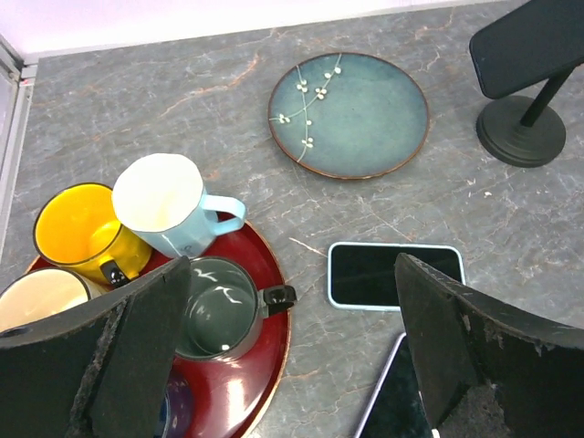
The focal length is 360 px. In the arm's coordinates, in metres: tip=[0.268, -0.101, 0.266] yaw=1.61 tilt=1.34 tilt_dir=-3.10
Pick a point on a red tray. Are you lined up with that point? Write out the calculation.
Red tray: pixel (232, 392)
Going straight down, the gripper lands at: (299, 345)
Gap right in the picture ≈ -0.067 m
Gap up in the picture ≈ -0.045 m
Picture right, in the arm's axes = (cos(yaw), sin(yaw)) = (cos(1.61), sin(1.61)) = (-0.039, 0.999)
Picture up, in the arm's axes = (-sin(yaw), cos(yaw)) = (-0.999, -0.039)
Move = gap right · picture right + gap up · picture up = -0.067 · (-0.039, 0.999) + (-0.045) · (-0.999, -0.039) = (0.048, -0.065) m
Goal = tip + move = (0.268, -0.101) + (0.048, -0.065) = (0.316, -0.166) m
Distance to move = √(0.048² + (-0.065)²) = 0.081 m
Lined up (within 0.02 m)? 0.081 ≥ 0.02, so no
